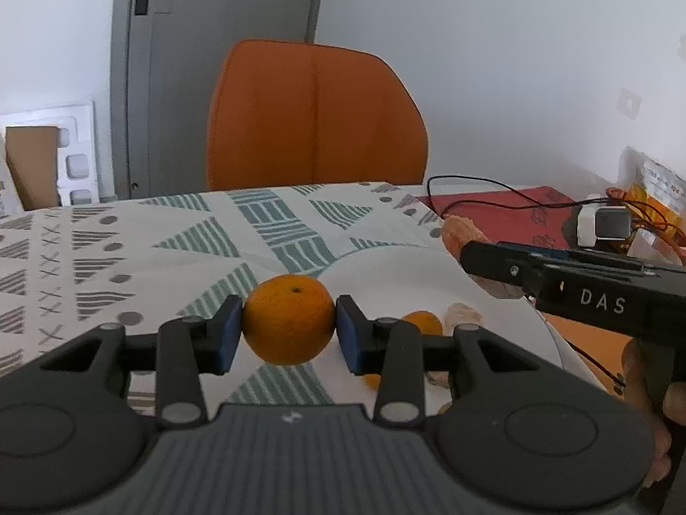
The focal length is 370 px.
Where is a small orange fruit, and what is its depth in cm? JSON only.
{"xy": [287, 318], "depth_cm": 13.6}
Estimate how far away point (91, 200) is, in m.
1.49
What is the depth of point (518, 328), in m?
0.26
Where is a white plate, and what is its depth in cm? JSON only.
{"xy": [390, 282], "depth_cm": 30.4}
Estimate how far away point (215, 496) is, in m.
0.04
